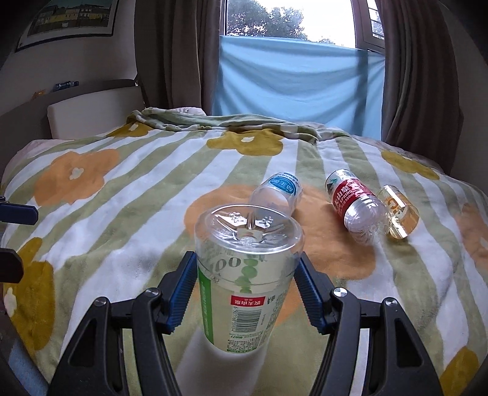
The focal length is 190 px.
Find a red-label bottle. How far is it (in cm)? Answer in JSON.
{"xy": [353, 207], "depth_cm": 20.7}
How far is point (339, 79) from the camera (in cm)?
80.6
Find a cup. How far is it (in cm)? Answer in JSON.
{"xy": [247, 274], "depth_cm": 8.1}
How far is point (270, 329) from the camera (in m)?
0.111
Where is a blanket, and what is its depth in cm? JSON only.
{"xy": [122, 220], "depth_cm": 25.7}
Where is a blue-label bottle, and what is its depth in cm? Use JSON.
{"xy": [279, 195], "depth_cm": 22.8}
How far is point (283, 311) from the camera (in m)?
0.151
